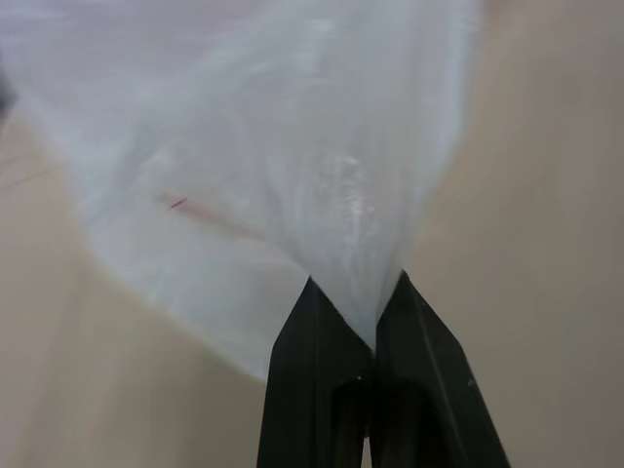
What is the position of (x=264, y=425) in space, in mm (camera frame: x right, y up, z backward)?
(-7, -28, -57)

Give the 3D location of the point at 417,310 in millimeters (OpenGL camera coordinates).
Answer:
(18, -13, -65)

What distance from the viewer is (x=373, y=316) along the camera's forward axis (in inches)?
2.58

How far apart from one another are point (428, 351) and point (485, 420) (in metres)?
0.012

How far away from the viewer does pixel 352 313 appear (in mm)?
66

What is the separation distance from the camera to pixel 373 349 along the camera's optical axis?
2.49 inches

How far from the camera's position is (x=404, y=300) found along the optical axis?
67 millimetres

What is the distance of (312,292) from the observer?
0.231 ft

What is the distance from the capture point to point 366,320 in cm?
6.5

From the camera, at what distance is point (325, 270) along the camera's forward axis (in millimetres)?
74

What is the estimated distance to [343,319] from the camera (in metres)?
0.065

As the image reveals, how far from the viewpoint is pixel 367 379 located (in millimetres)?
61

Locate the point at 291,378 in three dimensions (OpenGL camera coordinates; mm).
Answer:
(-3, -22, -59)
